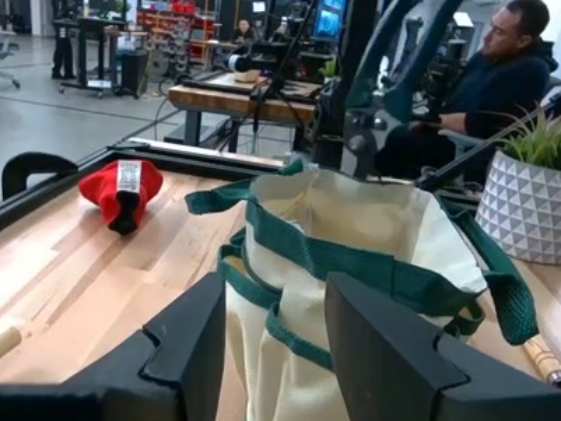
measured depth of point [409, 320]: 80 millimetres
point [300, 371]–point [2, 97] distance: 5965 millimetres
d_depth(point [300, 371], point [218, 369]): 135 millimetres
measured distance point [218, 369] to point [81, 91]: 5742 millimetres
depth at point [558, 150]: 644 millimetres
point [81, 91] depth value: 5142 millimetres
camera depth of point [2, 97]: 5012 millimetres
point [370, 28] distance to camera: 670 millimetres
